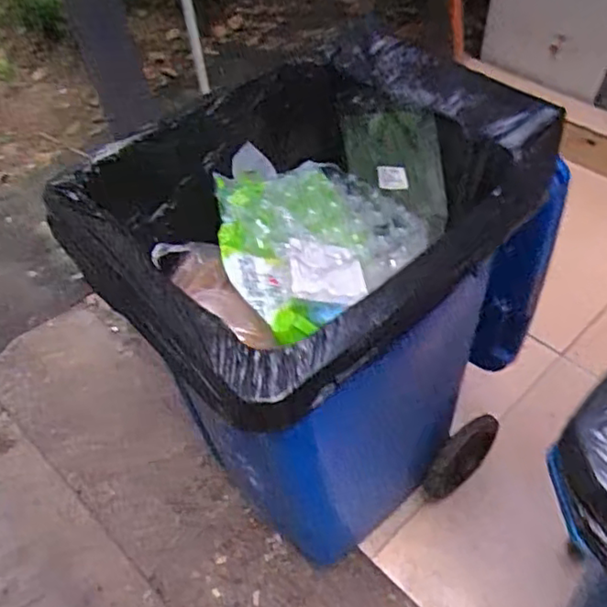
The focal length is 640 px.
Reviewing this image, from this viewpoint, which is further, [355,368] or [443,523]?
[443,523]

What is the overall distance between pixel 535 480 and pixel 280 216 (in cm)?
65.9

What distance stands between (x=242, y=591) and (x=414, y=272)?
0.728 meters

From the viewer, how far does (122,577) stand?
46.06 inches

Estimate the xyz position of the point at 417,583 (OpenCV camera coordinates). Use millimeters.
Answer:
(191, 468, 1073)

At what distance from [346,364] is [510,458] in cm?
68.8

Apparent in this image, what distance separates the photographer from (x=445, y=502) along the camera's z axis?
1151 millimetres

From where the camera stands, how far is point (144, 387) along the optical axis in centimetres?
132.6

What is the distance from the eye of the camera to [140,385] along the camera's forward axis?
1.330m

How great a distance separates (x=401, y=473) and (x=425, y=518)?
0.135 metres

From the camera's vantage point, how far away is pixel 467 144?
0.791 meters

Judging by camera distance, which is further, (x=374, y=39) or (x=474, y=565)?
(x=474, y=565)

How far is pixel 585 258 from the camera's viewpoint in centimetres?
190.9

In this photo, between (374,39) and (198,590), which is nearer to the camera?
(374,39)

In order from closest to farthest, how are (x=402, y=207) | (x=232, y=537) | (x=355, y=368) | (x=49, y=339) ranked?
(x=355, y=368), (x=402, y=207), (x=232, y=537), (x=49, y=339)

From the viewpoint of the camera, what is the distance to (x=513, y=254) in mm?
847

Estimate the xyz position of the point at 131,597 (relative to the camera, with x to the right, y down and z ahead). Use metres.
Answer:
(-0.309, 0.528, 1.155)

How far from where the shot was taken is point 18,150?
1882 mm

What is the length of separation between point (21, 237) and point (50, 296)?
0.246 metres

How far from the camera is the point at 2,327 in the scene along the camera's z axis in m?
1.490

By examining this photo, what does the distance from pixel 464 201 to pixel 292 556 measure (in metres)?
0.683

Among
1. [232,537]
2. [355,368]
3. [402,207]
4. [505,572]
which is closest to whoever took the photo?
[355,368]

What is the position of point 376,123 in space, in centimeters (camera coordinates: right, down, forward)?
(10.2, -25.1, 89.7)
